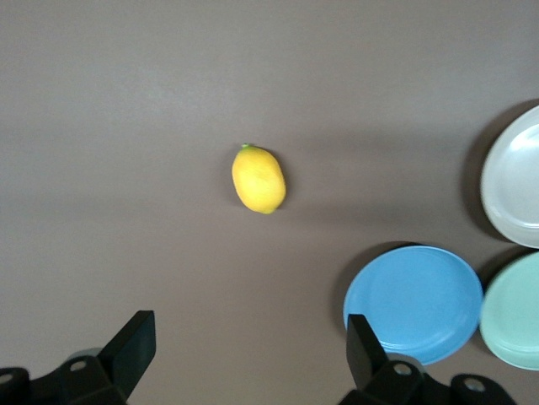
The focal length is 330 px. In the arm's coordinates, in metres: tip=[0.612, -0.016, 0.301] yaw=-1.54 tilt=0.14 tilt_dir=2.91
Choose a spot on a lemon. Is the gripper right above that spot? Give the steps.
Lemon: at (257, 173)
Going straight down, the gripper lands at: (271, 208)
Error right in the picture ~ -0.017 m
Error up in the picture ~ 0.047 m
Picture right, in the arm's axes = (cos(yaw), sin(yaw)) = (cos(-1.54), sin(-1.54)) = (0.031, -1.000)
Picture up, in the arm's axes = (-sin(yaw), cos(yaw)) = (1.000, 0.031)
Move = error right * picture right + error up * picture up = -0.017 * (0.031, -1.000) + 0.047 * (1.000, 0.031) = (0.046, 0.018) m
Target = tip + move = (0.612, -0.016) + (0.046, 0.018) = (0.658, 0.002) m
Distance to move = sqrt(0.046**2 + 0.018**2) = 0.049 m
Lined up (within 0.02 m)? 0.049 >= 0.02, so no
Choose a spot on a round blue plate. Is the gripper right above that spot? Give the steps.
Round blue plate: at (418, 294)
Going straight down, the gripper lands at: (271, 208)
Error right in the picture ~ 0.216 m
Error up in the picture ~ -0.144 m
Picture right, in the arm's axes = (cos(yaw), sin(yaw)) = (cos(-1.54), sin(-1.54)) = (0.031, -1.000)
Picture up, in the arm's axes = (-sin(yaw), cos(yaw)) = (1.000, 0.031)
Move = error right * picture right + error up * picture up = 0.216 * (0.031, -1.000) + (-0.144) * (1.000, 0.031) = (-0.137, -0.220) m
Target = tip + move = (0.612, -0.016) + (-0.137, -0.220) = (0.475, -0.236) m
Distance to move = sqrt((-0.137)**2 + (-0.220)**2) = 0.259 m
Lined up (within 0.02 m)? 0.259 >= 0.02, so no
